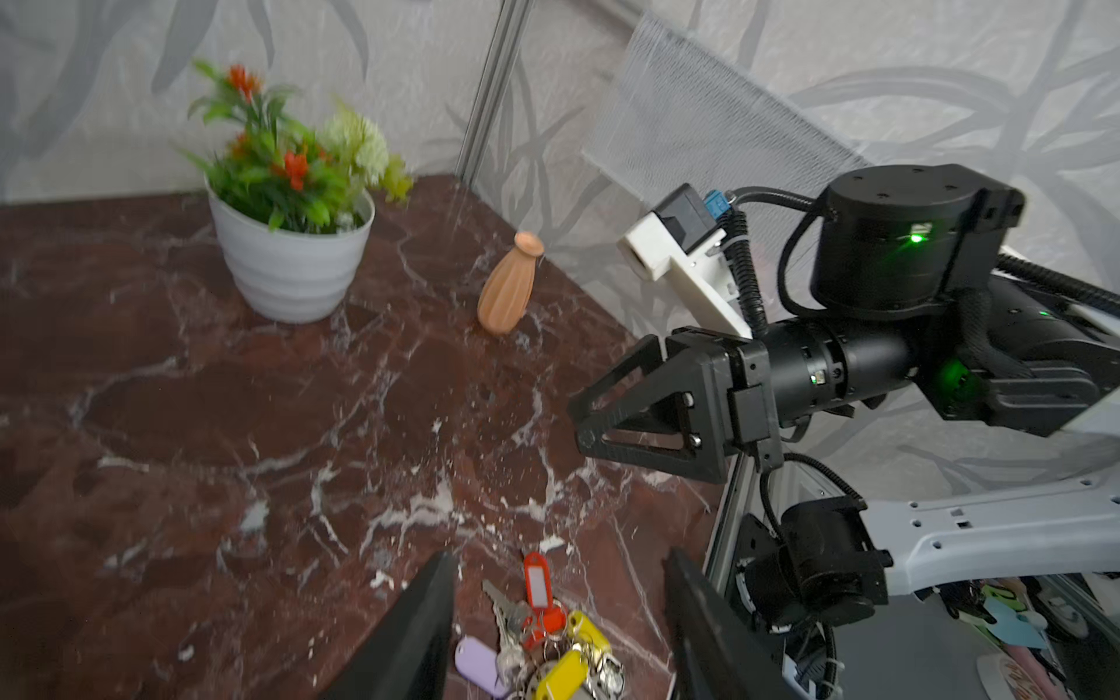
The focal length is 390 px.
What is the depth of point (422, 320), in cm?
49.4
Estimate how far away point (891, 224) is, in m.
0.183
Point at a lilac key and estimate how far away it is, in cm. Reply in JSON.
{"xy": [476, 660], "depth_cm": 29.4}
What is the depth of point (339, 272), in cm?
38.5
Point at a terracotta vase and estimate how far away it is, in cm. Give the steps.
Location: (507, 290)
Endpoints: (492, 333), (526, 231)
Size in pixels = √((526 - 492)² + (333 - 231)²) = 108 px
Real size ≈ 13.2 cm
Depth = focal length × real size / size in pixels = 390 × 13.2 / 108 = 47.7 cm
